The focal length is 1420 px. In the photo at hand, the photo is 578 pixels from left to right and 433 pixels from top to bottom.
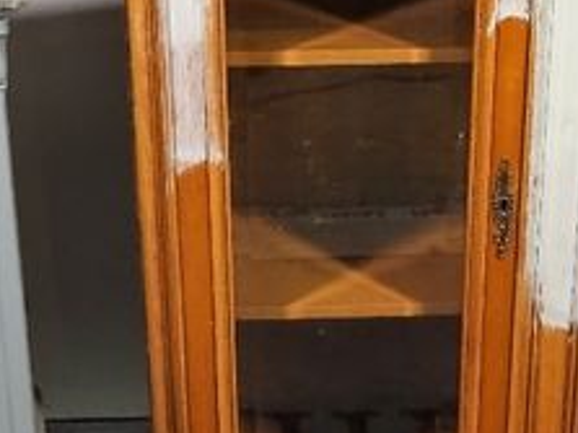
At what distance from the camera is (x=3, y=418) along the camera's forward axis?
1.92 metres

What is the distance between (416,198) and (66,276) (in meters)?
0.71

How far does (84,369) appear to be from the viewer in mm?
2478

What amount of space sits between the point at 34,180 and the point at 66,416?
0.44 metres

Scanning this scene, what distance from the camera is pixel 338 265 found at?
6.70 feet

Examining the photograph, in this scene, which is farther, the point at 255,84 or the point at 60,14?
the point at 60,14

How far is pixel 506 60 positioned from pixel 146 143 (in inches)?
18.4

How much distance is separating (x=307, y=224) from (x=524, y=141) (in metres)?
0.36

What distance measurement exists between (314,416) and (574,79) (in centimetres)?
65

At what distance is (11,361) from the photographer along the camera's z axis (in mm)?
1886

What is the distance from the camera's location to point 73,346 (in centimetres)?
246

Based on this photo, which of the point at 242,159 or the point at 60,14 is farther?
the point at 60,14

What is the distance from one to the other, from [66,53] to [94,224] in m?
0.30

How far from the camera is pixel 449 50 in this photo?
1.81 m

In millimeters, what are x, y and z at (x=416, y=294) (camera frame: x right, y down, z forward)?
(179, 109, 2003)

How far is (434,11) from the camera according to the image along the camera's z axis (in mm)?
1823

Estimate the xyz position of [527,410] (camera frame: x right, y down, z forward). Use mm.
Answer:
(336, 273, 2008)

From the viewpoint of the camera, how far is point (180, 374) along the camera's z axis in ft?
6.46

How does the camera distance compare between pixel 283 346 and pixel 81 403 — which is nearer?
pixel 283 346

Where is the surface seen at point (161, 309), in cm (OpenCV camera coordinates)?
(-17, 12, 192)

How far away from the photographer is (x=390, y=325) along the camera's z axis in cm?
203
